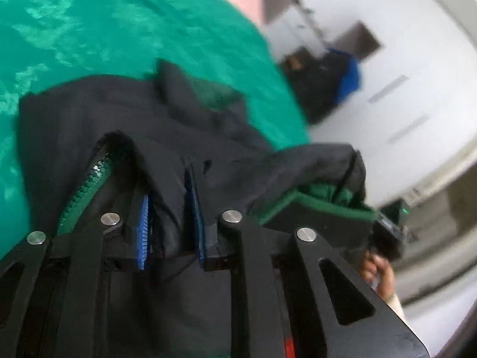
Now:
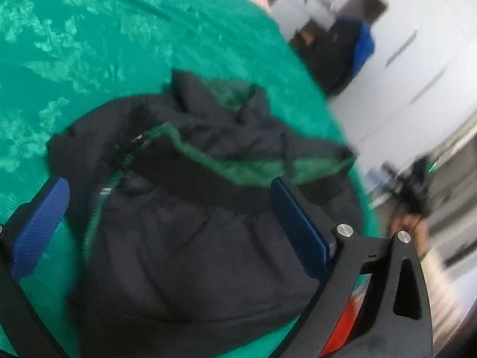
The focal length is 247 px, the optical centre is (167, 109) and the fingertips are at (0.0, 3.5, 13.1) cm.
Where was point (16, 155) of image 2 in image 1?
out of view
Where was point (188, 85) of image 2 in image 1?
[171, 77]
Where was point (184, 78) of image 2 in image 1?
[169, 70]
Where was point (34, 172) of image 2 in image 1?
out of view
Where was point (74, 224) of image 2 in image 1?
[30, 192]
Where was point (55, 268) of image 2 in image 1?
[1, 237]
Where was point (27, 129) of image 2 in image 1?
[0, 87]
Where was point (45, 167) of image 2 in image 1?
[11, 128]
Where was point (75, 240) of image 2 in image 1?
[27, 211]
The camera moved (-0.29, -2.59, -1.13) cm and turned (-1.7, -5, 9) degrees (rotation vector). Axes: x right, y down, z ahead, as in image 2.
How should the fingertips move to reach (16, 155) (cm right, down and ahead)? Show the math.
Match in image 1: out of view, so can't triangulate
Depth by eye ~ 22.1 cm
Right of the camera ~ -15.9 cm
Down from the camera ~ 4.8 cm
From the fingertips = (right, down, depth) - fingertips = (-15.9, 4.8, 22.1) - (0.0, 3.5, 13.1) = (-15.9, 1.3, 9.0) cm
Between the fingers? no
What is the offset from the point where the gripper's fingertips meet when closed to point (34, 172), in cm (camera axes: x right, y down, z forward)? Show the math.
Match in image 1: out of view, so can't triangulate
Depth by eye ~ 22.2 cm
Right of the camera ~ -13.7 cm
Down from the camera ~ 6.4 cm
From the fingertips = (right, down, depth) - fingertips = (-13.7, 6.4, 22.2) - (0.0, 3.5, 13.1) = (-13.7, 2.9, 9.1) cm
Between the fingers? no
